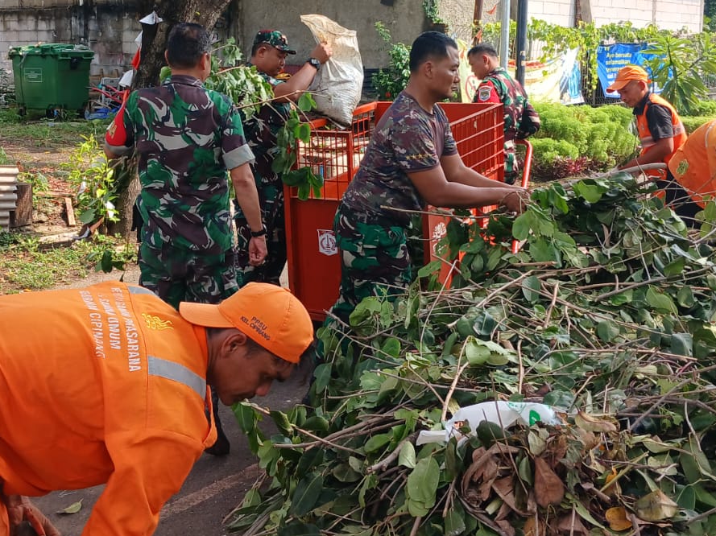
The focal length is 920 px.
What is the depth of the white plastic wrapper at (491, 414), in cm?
252.7
